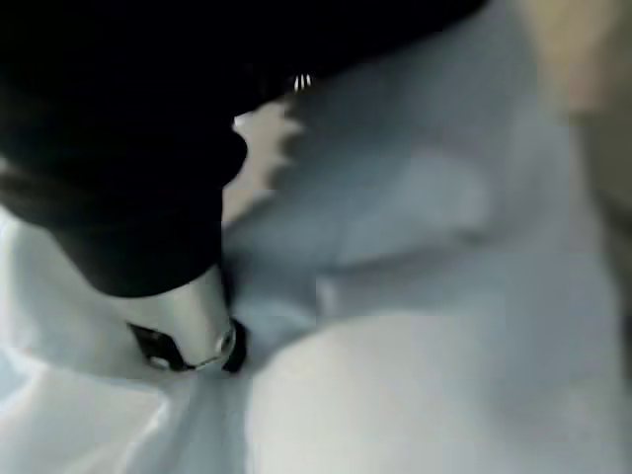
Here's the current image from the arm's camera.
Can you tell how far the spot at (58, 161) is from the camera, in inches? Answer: 3.8 in
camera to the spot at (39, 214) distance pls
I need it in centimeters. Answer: 11.0 cm
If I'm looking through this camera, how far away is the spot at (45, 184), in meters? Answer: 0.102 m
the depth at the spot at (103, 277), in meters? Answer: 0.100 m
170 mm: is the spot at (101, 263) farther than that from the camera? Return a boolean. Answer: false
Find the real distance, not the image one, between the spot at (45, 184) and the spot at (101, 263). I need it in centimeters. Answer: 3.2 cm
